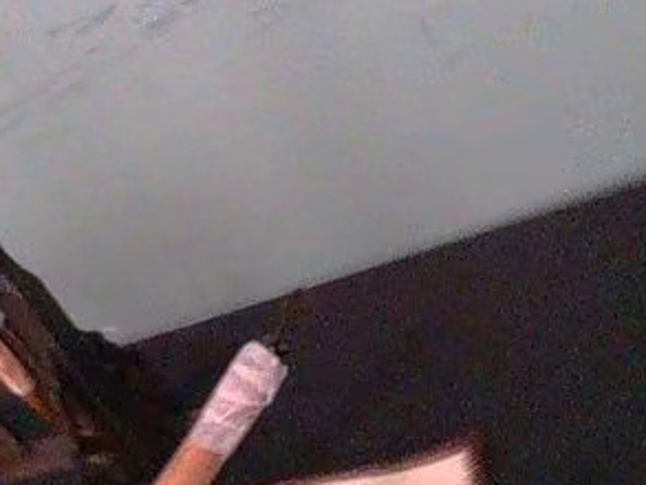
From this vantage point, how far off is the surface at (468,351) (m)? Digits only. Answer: 0.387
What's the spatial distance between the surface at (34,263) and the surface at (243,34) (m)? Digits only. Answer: 0.202
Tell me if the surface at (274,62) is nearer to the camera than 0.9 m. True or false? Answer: True.
